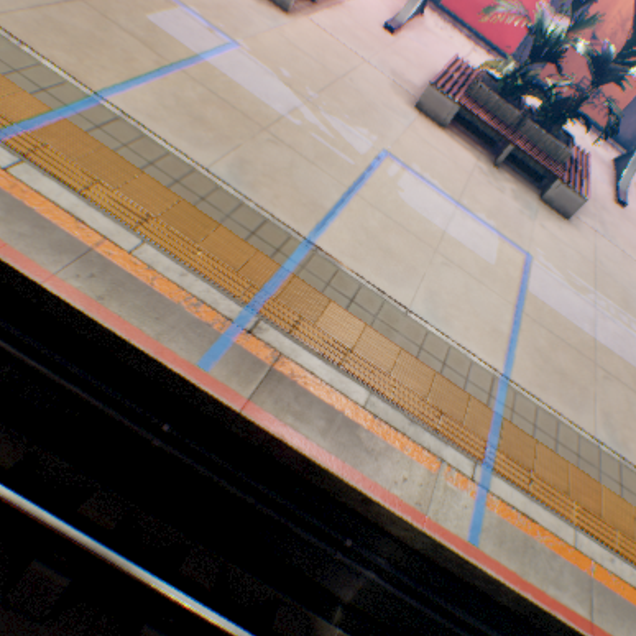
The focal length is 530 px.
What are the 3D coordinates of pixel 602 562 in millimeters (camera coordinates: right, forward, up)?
(3095, 5376, -2655)

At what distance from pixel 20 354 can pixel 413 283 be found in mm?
4436

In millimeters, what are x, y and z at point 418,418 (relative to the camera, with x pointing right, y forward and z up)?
(1101, 5551, -1076)

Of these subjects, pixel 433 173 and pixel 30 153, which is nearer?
pixel 30 153

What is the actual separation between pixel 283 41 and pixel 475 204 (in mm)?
4552

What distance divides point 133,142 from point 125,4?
3.16 meters

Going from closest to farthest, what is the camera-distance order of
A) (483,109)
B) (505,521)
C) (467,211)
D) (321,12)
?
(505,521) < (467,211) < (483,109) < (321,12)

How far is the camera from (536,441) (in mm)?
6098

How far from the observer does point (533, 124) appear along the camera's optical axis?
1035 cm

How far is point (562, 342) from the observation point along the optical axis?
7613mm

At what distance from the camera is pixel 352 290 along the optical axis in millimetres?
6382

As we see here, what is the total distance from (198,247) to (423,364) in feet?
9.29

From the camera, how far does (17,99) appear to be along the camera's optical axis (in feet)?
19.6

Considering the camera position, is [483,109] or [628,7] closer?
[483,109]

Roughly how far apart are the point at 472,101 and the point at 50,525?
10044mm

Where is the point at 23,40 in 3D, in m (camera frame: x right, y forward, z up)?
(-3.39, 6.60, 3.25)

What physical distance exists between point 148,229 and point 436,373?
139 inches

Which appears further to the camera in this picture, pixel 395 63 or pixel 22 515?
pixel 395 63

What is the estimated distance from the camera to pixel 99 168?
5867mm

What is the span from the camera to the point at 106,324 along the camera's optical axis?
4.79 meters

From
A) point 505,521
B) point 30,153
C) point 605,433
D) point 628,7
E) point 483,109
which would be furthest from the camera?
point 628,7

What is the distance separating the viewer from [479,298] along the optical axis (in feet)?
24.2

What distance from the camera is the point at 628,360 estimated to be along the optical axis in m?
8.13
